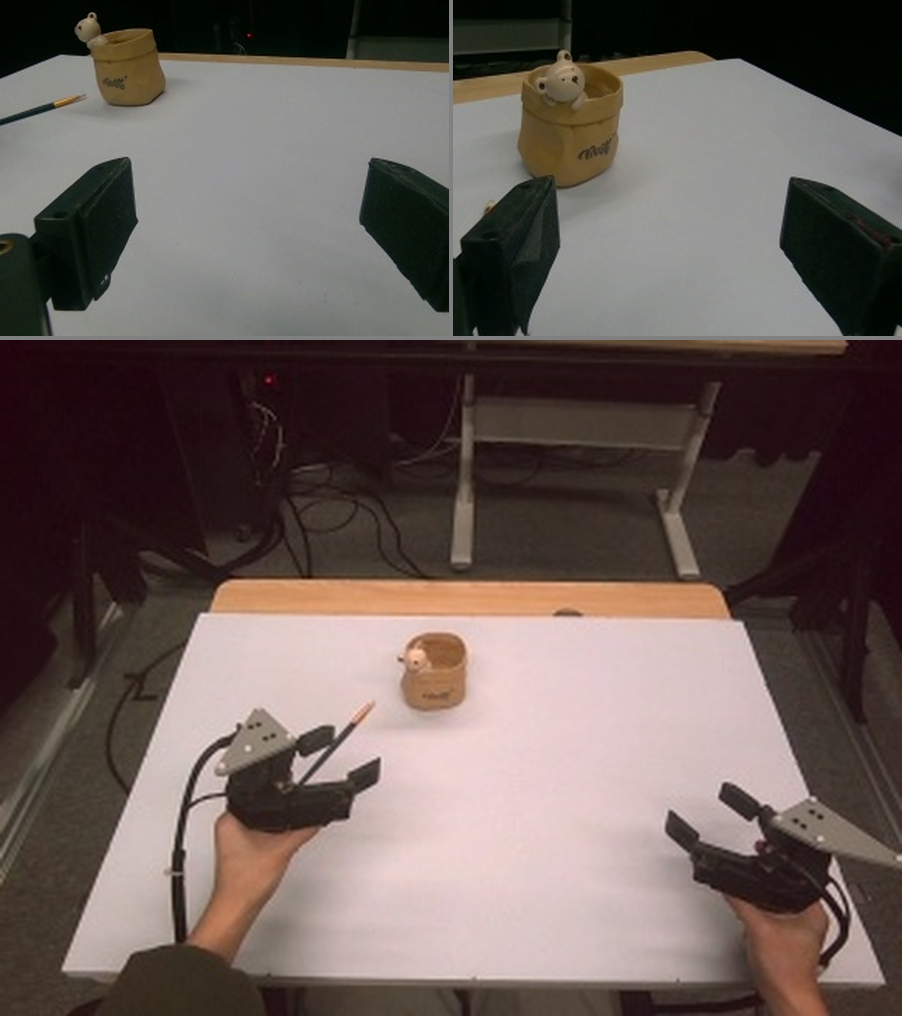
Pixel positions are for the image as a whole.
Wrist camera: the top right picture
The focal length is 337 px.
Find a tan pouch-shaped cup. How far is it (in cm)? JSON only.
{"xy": [571, 136], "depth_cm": 25.0}
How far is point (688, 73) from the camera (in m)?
0.53
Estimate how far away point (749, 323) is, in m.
0.21
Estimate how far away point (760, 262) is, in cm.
25.1
